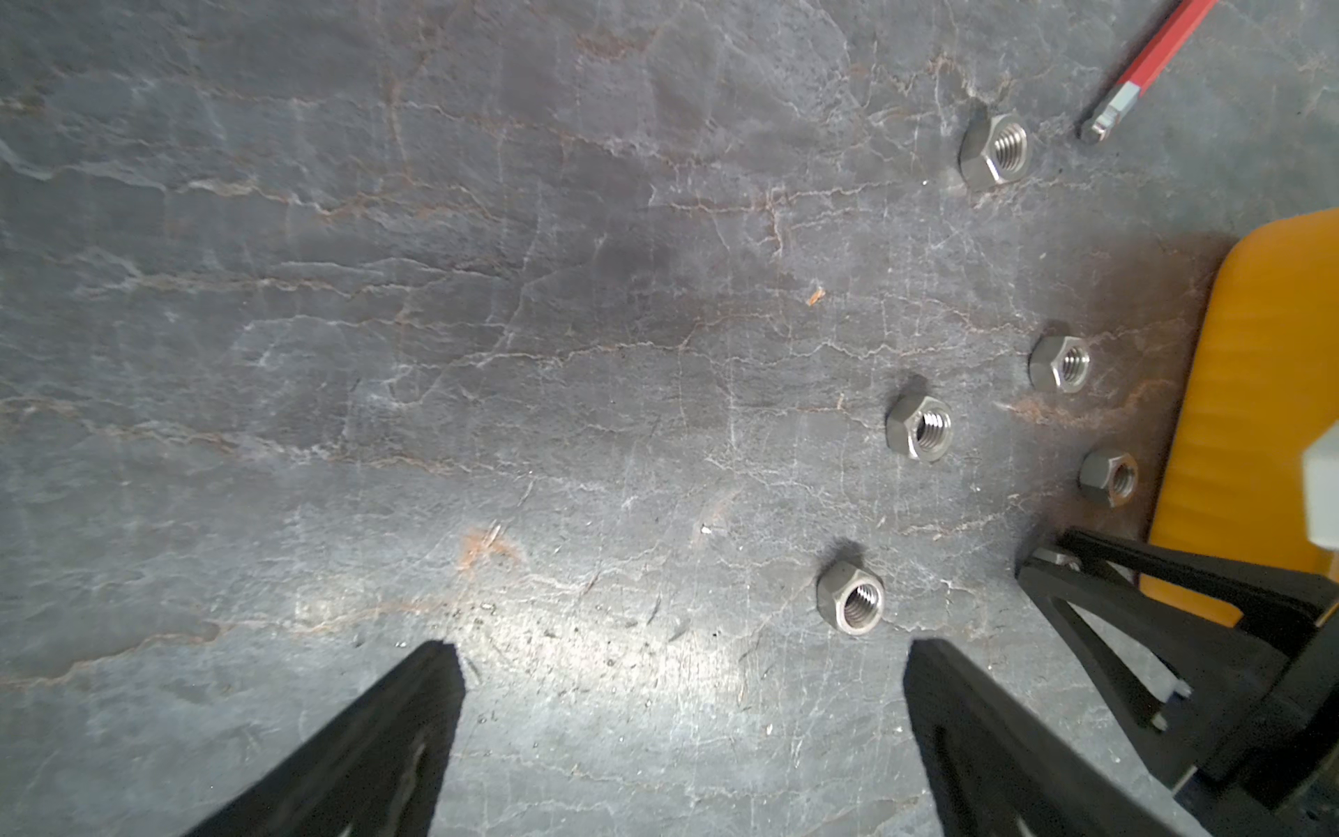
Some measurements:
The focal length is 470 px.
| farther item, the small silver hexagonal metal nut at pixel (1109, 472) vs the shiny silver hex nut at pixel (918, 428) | small silver hexagonal metal nut |
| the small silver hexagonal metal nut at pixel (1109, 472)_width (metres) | 0.029 |
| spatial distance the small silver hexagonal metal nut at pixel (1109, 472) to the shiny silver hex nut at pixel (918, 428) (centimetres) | 11.5 |
